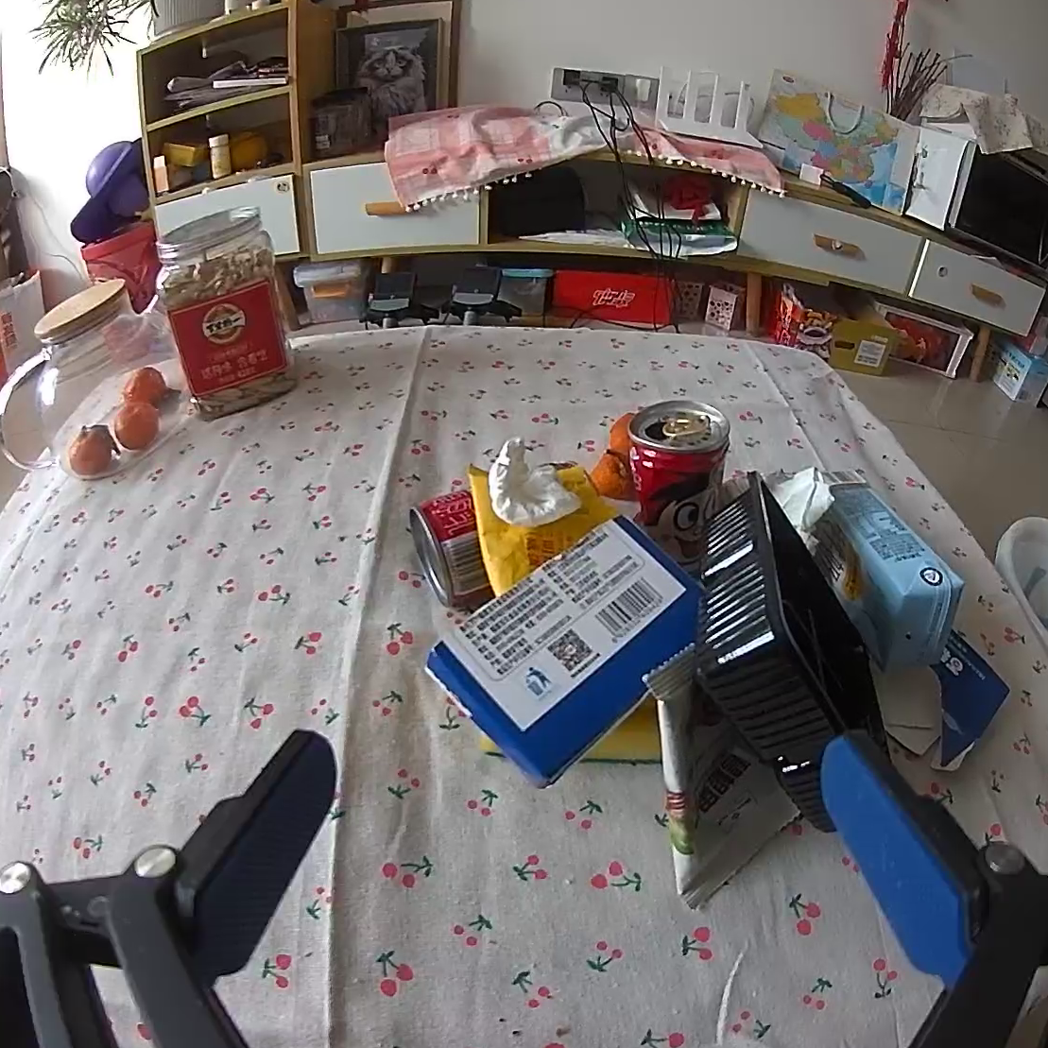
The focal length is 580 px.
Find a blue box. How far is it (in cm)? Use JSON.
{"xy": [564, 642], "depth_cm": 18.7}
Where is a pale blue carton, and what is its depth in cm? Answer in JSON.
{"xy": [890, 575], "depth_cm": 22.3}
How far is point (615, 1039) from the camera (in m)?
0.154
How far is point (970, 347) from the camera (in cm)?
129.4
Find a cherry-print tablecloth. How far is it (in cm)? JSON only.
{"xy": [224, 642], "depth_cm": 24.8}
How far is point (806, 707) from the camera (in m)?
0.154
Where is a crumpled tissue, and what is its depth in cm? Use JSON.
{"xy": [522, 476], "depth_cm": 23.6}
